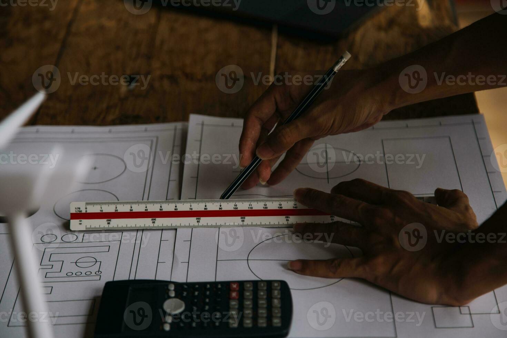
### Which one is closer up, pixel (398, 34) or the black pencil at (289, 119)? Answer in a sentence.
Looking at pixel (398, 34) and the black pencil at (289, 119), what sits nearer the lens is the black pencil at (289, 119).

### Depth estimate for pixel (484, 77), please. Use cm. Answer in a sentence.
Along the camera's viewing axis, pixel (484, 77) is 53.8 centimeters out.

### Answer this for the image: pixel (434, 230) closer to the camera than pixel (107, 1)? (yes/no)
Yes

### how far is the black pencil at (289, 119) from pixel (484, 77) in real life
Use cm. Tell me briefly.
Straight-line distance, pixel (484, 77) to the black pencil at (289, 119): 16.6 centimeters.

